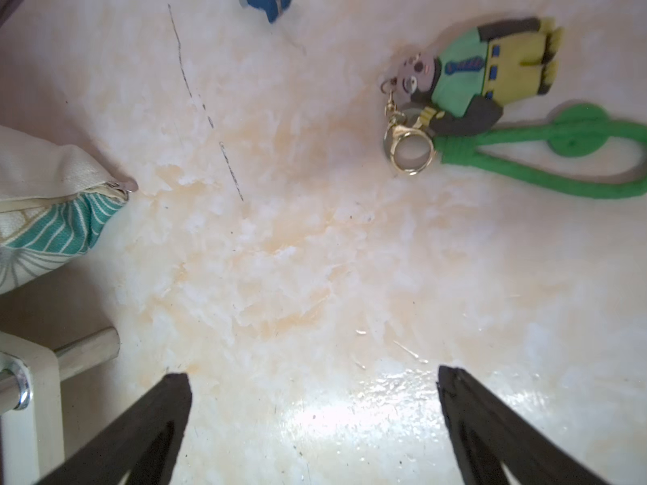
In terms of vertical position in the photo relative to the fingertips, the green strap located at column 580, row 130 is further up.
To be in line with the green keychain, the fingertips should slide 67 mm to the right.
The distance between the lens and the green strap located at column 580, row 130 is 123 mm.
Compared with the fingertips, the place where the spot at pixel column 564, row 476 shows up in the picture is lower.
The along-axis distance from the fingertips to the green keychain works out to 78 mm.
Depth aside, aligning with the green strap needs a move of 120 mm to the right and 74 mm up.
